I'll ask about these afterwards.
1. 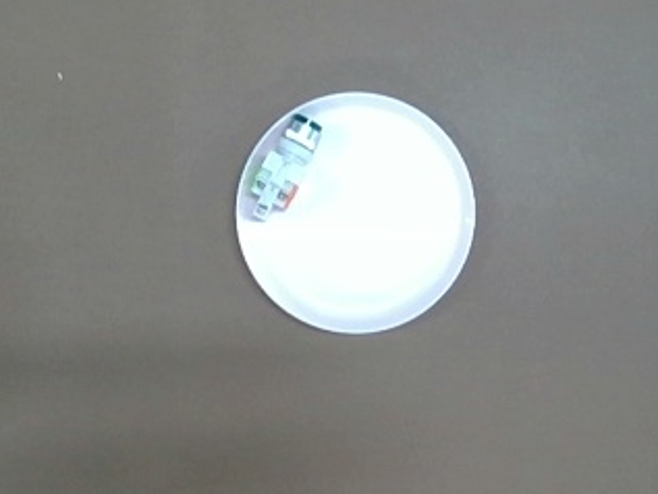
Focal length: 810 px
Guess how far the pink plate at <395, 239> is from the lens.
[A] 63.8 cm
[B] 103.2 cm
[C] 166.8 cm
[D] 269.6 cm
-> [A] 63.8 cm
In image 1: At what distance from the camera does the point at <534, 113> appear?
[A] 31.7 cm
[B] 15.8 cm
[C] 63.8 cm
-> [C] 63.8 cm
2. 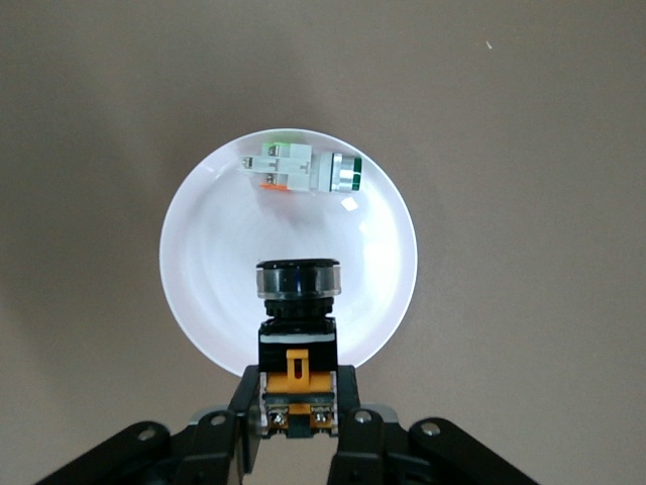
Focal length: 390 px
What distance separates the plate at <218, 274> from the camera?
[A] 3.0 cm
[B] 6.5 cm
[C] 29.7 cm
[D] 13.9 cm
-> [C] 29.7 cm
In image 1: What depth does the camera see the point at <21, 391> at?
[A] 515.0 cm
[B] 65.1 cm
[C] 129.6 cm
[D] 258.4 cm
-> [B] 65.1 cm
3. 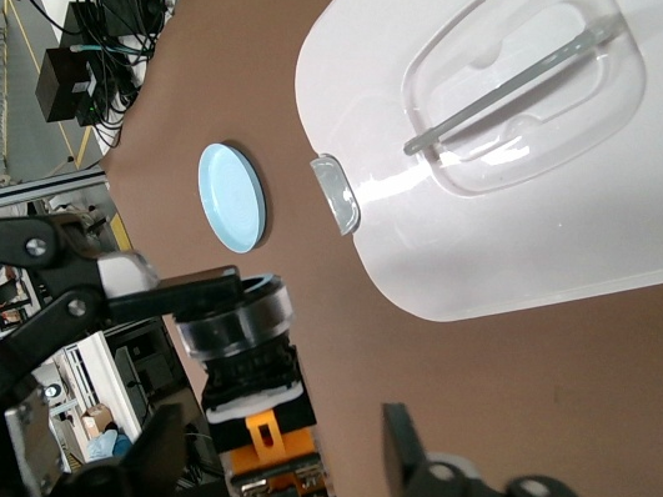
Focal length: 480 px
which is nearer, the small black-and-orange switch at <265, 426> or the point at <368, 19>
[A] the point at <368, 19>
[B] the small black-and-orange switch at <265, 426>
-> [B] the small black-and-orange switch at <265, 426>
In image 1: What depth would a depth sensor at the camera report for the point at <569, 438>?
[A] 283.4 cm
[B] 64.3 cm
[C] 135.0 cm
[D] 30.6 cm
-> [B] 64.3 cm
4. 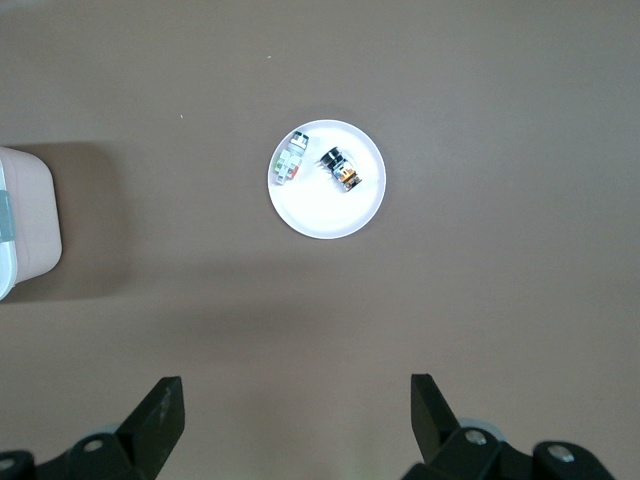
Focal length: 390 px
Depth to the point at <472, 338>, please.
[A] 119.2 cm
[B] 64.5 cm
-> [B] 64.5 cm
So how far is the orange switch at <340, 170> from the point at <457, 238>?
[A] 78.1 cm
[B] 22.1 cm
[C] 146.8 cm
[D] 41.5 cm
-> [B] 22.1 cm
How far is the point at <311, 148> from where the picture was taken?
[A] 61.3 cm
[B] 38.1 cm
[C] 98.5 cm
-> [A] 61.3 cm
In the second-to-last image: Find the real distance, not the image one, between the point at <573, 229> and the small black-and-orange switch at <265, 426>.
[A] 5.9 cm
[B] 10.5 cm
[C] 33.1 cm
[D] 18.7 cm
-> [D] 18.7 cm
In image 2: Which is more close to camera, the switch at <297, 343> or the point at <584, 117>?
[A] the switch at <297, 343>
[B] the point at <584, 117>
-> [A] the switch at <297, 343>
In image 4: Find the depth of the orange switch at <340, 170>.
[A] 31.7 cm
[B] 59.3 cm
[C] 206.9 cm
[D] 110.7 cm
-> [B] 59.3 cm
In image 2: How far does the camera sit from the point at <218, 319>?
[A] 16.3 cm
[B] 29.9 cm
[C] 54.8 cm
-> [B] 29.9 cm
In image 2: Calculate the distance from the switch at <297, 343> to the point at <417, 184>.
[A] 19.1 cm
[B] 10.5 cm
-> [A] 19.1 cm
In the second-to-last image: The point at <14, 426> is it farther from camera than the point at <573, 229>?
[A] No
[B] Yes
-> [A] No
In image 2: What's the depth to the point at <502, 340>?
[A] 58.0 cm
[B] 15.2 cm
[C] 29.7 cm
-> [C] 29.7 cm
